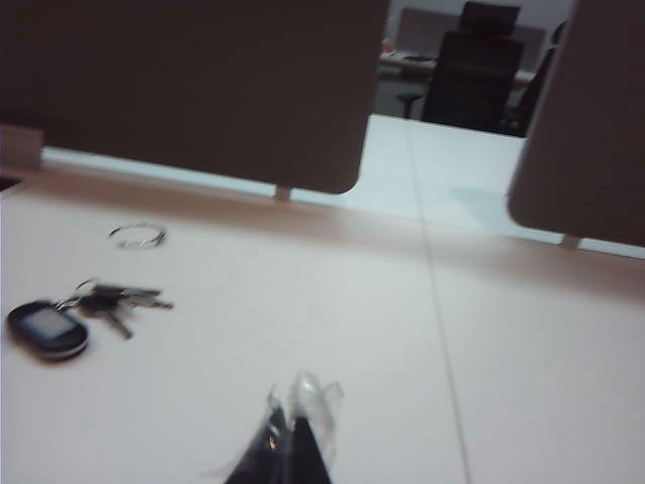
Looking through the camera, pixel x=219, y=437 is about 287mm away.
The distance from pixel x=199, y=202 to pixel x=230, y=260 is 157mm.
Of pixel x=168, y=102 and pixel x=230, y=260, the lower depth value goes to pixel x=230, y=260.
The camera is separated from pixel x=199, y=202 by 603mm.
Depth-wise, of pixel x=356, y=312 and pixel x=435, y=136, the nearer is pixel x=356, y=312.
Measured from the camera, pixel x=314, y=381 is 339mm away.
